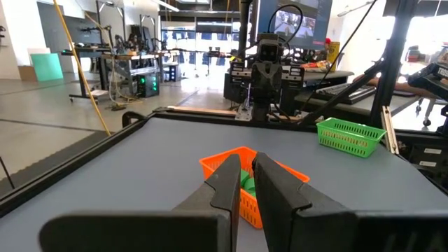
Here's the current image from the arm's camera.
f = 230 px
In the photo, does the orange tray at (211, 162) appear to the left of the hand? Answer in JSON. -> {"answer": true}
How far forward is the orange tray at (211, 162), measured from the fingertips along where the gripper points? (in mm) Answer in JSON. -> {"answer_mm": 261}
